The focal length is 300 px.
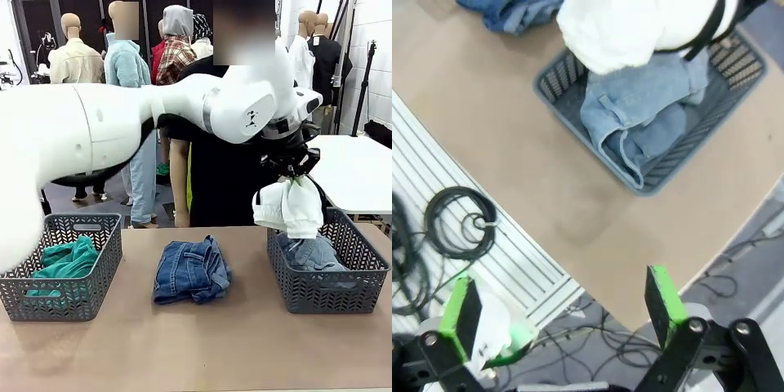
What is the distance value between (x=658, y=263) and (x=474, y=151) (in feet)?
1.246

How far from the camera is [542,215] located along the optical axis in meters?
0.503

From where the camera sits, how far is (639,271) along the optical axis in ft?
1.667

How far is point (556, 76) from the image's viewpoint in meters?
0.408

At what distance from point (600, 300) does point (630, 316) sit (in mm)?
66

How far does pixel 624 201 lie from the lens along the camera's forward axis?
50.4cm

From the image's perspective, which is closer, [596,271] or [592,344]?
[596,271]

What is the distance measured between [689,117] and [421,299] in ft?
2.422

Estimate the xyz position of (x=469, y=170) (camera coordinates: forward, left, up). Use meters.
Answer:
(0.498, 0.209, 0.046)

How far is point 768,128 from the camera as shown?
501 mm

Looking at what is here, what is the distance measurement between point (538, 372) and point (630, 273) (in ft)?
4.153

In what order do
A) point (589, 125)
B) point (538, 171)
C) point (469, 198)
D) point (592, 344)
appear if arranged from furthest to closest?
point (592, 344), point (469, 198), point (538, 171), point (589, 125)

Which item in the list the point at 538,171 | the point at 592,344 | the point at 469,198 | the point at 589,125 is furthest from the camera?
the point at 592,344

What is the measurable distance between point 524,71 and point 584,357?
4.668ft

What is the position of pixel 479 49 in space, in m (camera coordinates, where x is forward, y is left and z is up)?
(0.492, 0.202, 0.280)

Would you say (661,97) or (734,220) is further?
(734,220)

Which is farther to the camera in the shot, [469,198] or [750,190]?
[469,198]

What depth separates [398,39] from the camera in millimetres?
488

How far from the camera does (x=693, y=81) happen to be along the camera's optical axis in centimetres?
41.4

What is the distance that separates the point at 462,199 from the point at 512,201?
205 mm

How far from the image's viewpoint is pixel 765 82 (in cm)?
49.8

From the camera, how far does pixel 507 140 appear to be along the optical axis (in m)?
0.498

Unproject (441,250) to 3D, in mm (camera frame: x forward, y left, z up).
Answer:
(631, 343, -128)
